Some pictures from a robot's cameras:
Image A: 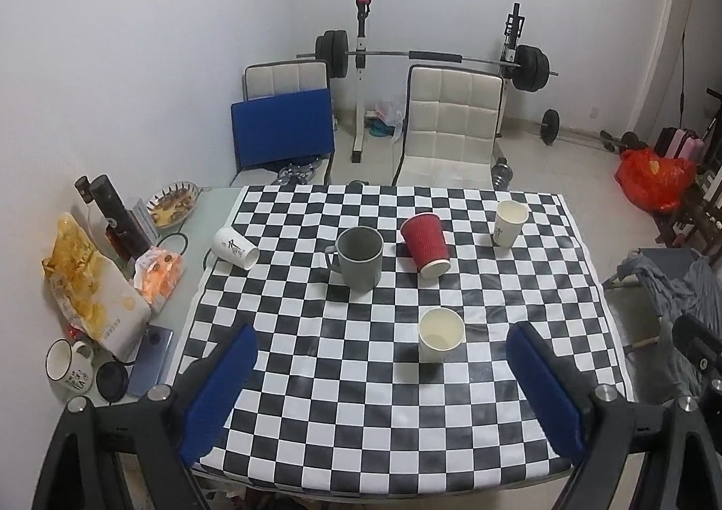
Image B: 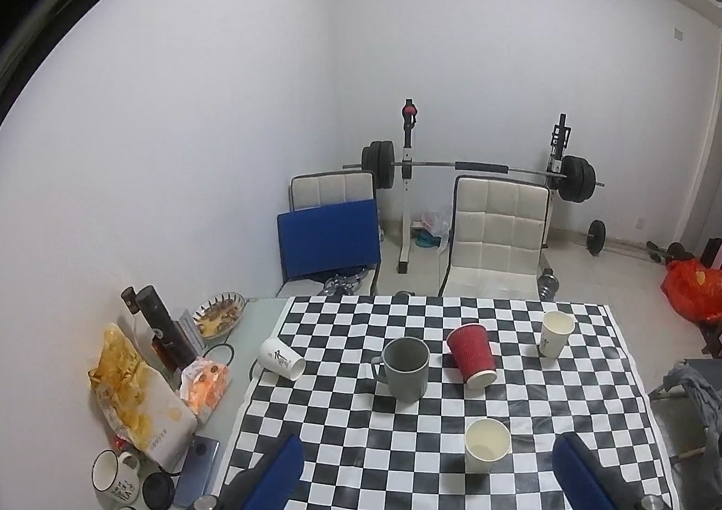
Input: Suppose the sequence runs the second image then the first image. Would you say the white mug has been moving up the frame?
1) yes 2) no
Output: 1)
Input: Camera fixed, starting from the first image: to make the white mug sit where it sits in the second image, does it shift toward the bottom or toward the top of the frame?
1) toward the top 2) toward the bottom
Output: 2)
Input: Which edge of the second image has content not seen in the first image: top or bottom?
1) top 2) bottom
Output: 1)
